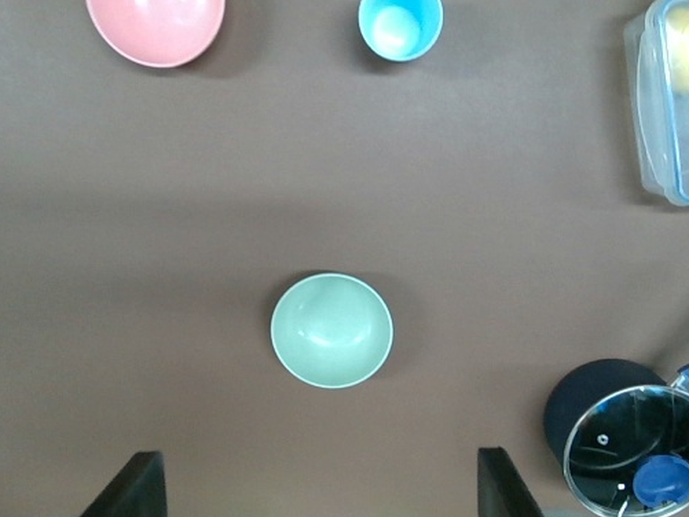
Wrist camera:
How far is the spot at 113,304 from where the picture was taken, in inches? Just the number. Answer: 25.6
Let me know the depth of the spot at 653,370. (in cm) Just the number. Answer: 63.7
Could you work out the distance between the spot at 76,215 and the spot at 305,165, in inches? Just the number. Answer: 10.9
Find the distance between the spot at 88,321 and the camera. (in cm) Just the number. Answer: 65.7
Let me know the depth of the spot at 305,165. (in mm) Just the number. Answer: 603
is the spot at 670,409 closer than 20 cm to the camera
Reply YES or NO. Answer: NO
